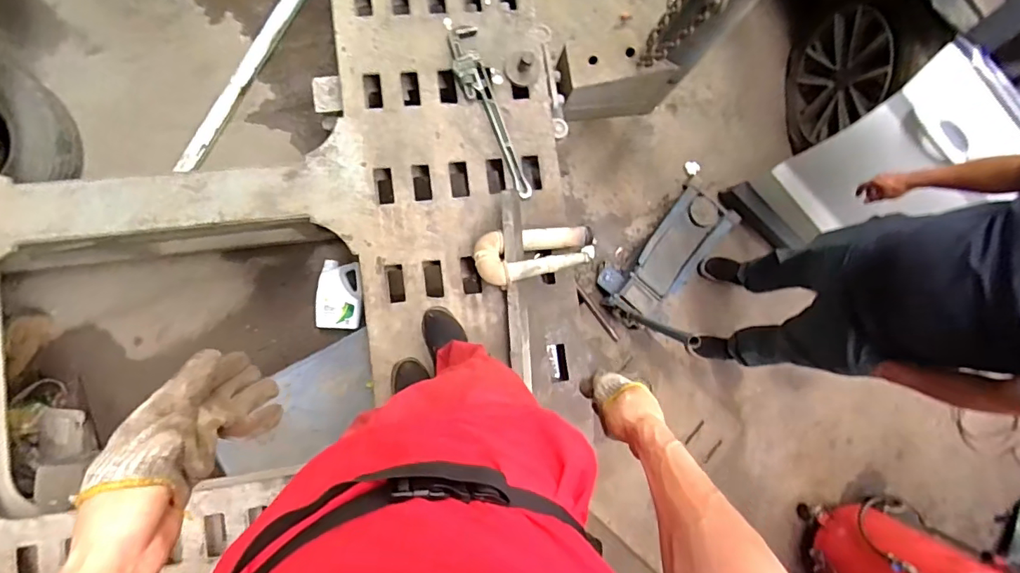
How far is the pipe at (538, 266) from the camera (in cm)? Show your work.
Endpoints: (475, 266), (591, 232)
Physical size ~ 33.8 cm
Size in the image = sqrt((591 - 475)**2 + (266 - 232)**2) = 121 px
Focal length ~ 500 px
Depth = focal length * physical size / size in the image = 500 * 33.8 / 121 = 139.7 cm
